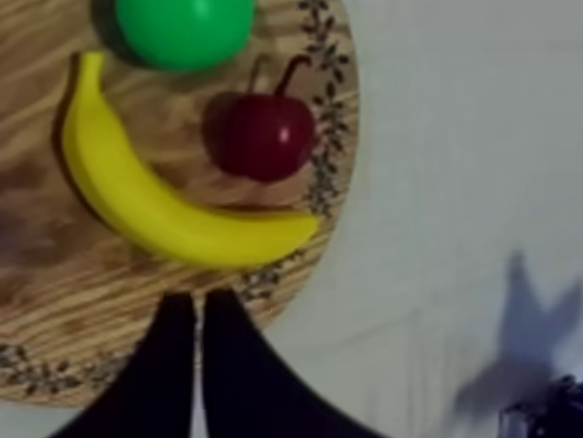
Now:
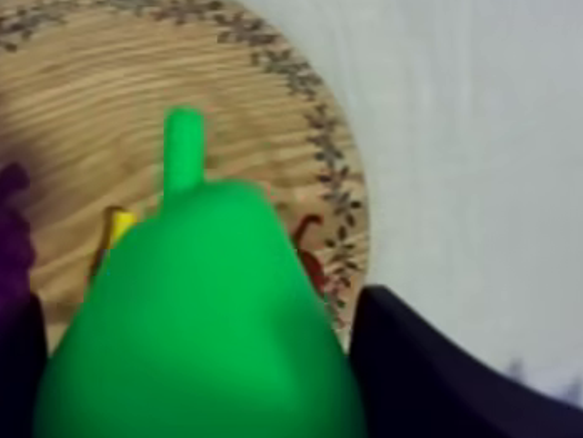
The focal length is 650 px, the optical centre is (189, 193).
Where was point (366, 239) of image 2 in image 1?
[355, 99]
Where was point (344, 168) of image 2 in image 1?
[329, 18]
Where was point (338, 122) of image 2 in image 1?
out of view
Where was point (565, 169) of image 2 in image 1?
[553, 50]
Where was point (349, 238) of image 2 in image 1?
[338, 96]
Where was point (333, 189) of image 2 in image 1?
[318, 41]
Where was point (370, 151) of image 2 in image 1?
[355, 7]
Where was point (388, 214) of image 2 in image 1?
[374, 77]
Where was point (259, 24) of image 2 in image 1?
out of view
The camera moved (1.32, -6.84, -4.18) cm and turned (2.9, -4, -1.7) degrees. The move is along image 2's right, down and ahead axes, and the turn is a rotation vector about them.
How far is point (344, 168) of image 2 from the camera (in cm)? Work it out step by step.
Same point in image 1: (329, 18)
Lens distortion: too large to triangulate
Estimated depth ≈ 42.5 cm
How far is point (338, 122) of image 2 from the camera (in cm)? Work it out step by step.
Same point in image 1: out of view, so can't triangulate
Estimated depth ≈ 42.2 cm
